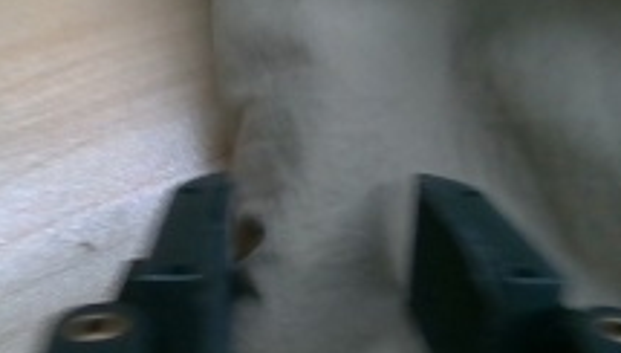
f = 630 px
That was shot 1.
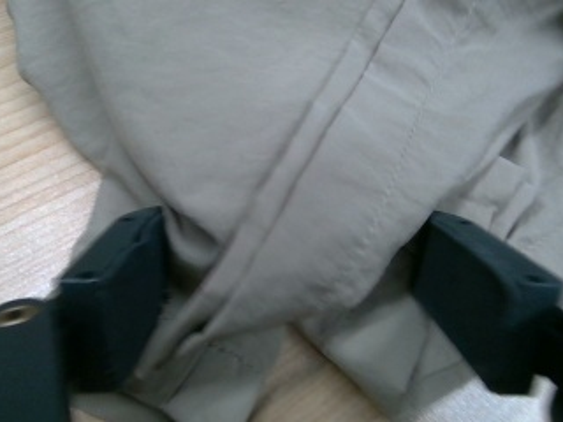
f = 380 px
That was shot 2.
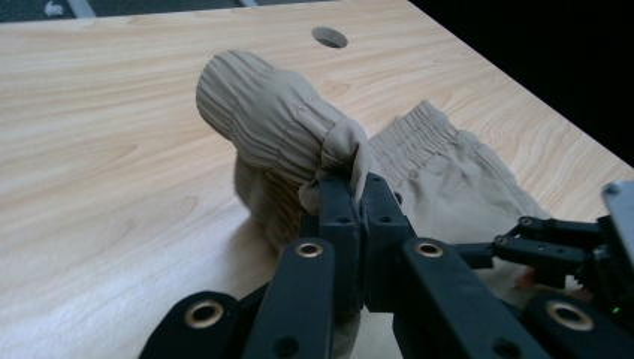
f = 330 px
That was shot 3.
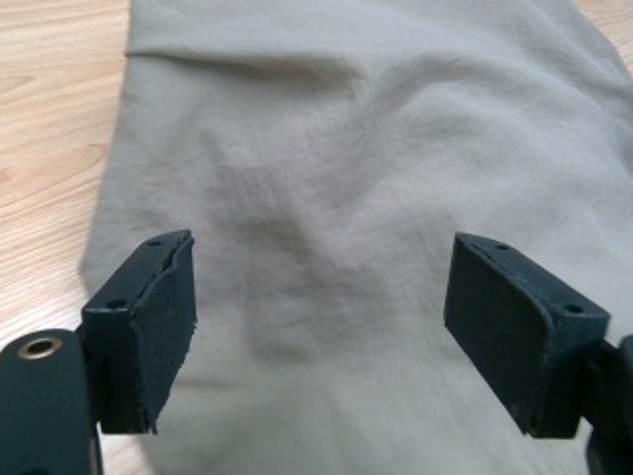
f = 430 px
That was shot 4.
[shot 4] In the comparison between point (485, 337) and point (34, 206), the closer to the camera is point (485, 337).
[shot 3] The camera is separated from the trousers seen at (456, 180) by 31.0 cm.
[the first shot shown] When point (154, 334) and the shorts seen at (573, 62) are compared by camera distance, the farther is the shorts seen at (573, 62).
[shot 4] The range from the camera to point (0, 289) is 14.6 cm.
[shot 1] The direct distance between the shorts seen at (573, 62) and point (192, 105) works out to 8.3 cm.
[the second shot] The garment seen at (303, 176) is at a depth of 8.8 cm.
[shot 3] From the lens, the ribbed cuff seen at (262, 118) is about 11.1 cm away.
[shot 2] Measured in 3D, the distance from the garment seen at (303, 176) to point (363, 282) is 2.7 cm.
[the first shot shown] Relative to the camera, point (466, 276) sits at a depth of 8.1 cm.
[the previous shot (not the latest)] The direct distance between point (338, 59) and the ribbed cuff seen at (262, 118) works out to 32.0 cm.
